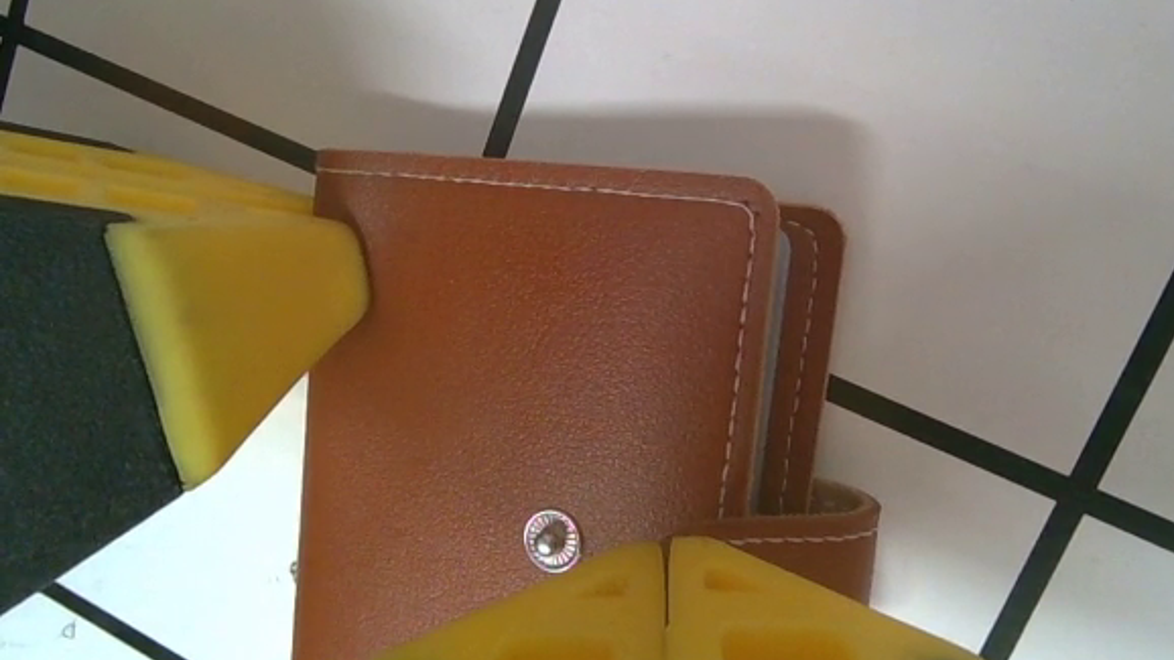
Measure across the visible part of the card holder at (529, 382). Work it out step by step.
Actual span ≈ 7.6 cm
Edge pixels: (306, 442), (814, 469)
Apparent span = √((814 − 306)² + (469 − 442)²) = 509 px
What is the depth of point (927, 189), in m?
0.11
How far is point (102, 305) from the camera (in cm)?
8.8
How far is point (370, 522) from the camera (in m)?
0.12
